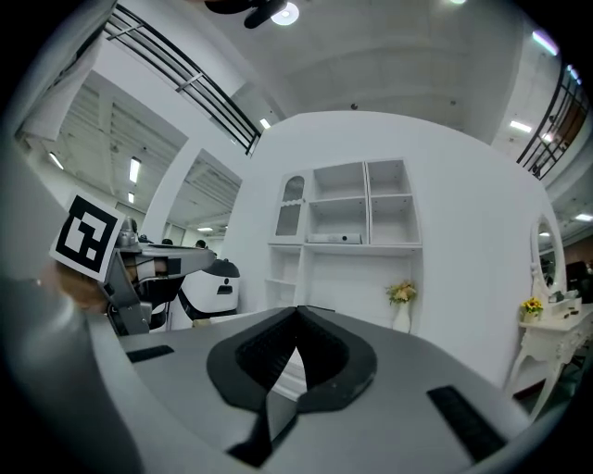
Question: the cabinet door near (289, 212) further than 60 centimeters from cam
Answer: yes

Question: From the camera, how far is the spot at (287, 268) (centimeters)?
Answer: ~116.1 centimeters

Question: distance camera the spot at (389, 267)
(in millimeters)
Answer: ~832 millimeters

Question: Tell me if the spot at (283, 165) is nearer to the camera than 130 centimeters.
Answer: no

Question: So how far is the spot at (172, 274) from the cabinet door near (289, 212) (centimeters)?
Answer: ~93.8 centimeters

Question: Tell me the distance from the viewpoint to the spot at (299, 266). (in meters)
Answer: ~0.883 meters

